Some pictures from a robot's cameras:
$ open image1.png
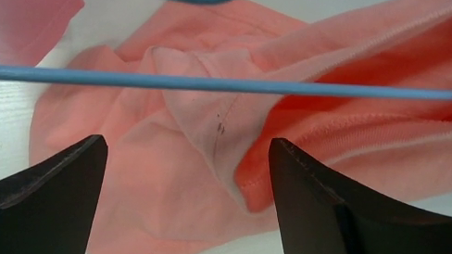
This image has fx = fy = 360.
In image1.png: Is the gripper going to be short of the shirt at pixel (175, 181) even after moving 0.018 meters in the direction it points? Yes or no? yes
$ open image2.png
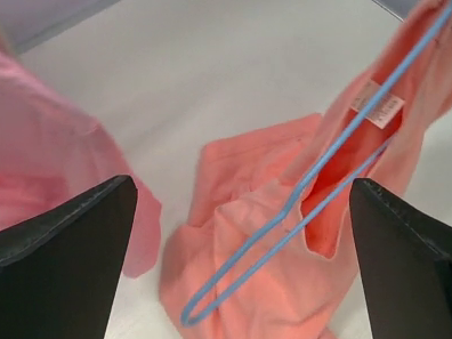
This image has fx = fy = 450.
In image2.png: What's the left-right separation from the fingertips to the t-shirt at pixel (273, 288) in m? 0.022 meters right
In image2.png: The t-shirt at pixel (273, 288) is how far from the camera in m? approximately 0.448 meters
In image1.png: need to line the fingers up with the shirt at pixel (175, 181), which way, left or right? left
